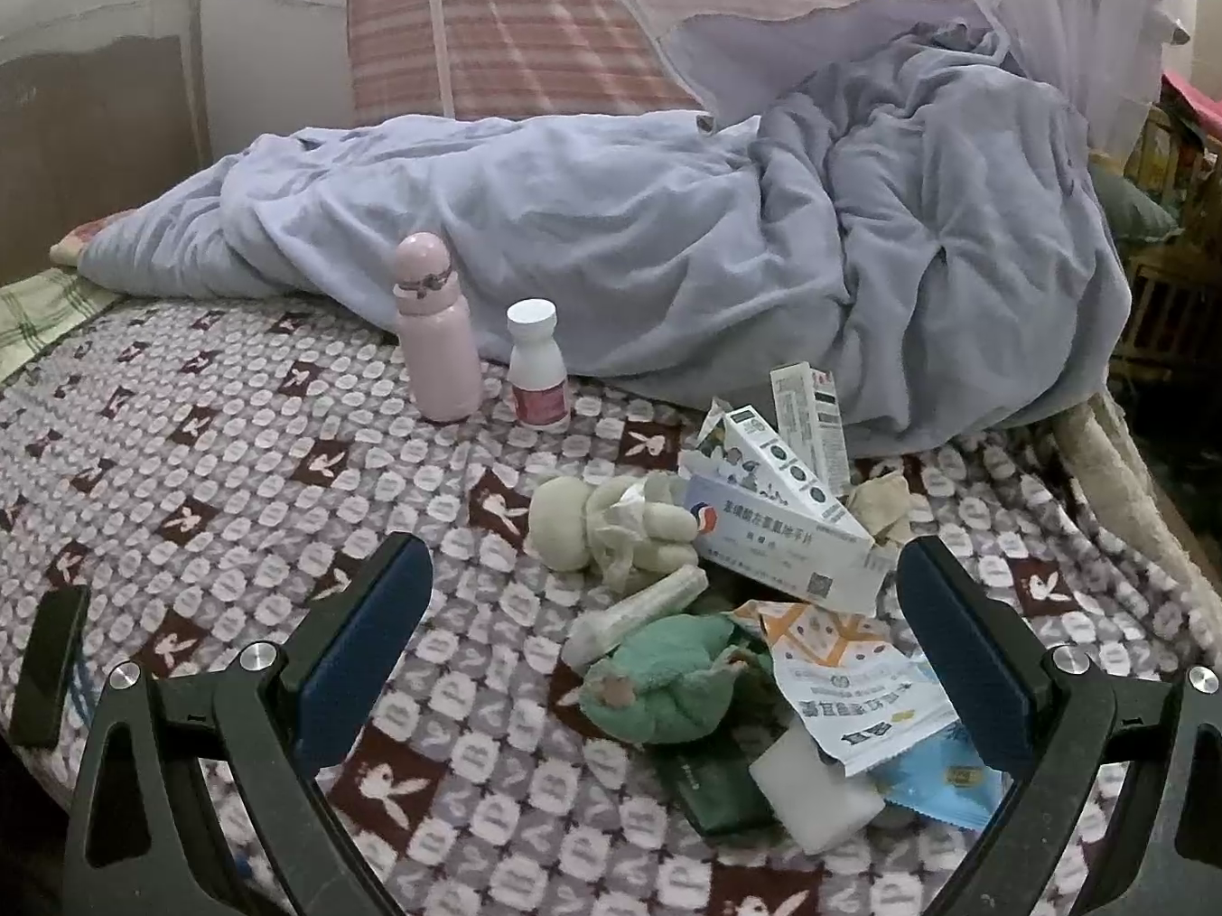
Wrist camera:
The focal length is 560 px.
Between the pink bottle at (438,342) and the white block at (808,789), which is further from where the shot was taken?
pink bottle
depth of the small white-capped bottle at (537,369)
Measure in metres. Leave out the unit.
0.447
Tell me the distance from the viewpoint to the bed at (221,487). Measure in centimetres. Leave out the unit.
37.8
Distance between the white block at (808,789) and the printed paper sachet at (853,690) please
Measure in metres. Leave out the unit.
0.060
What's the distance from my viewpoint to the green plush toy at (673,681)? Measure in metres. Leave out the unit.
0.224
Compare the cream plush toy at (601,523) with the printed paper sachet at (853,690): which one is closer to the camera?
printed paper sachet
